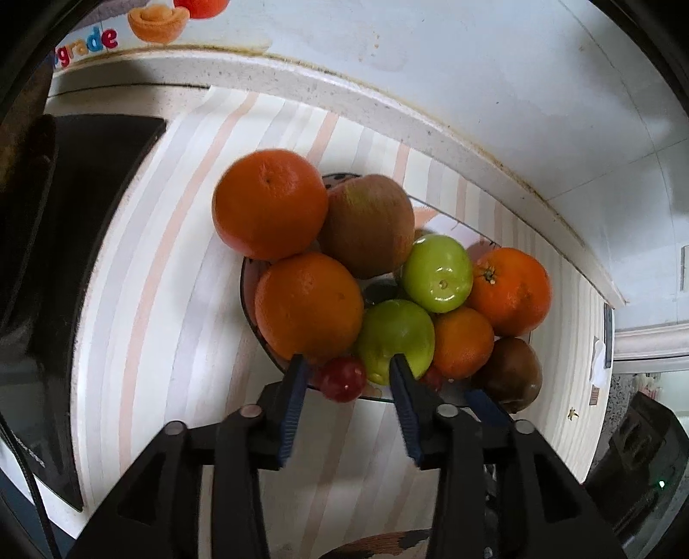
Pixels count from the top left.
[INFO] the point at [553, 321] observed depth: 11.5in
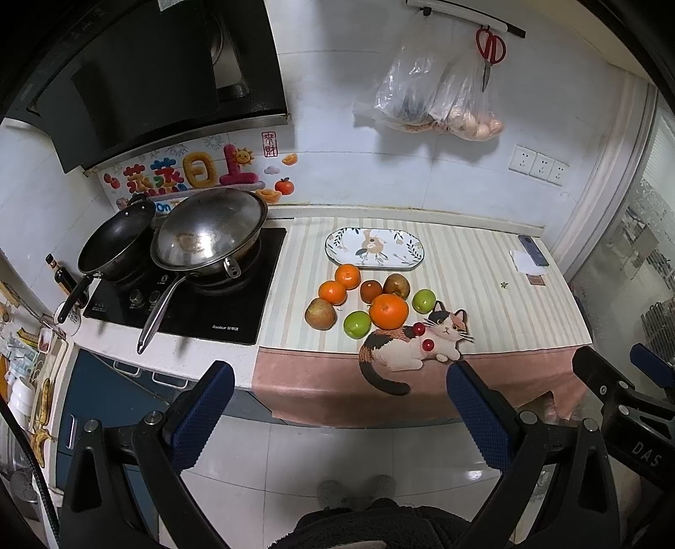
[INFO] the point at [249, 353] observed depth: 20.6in
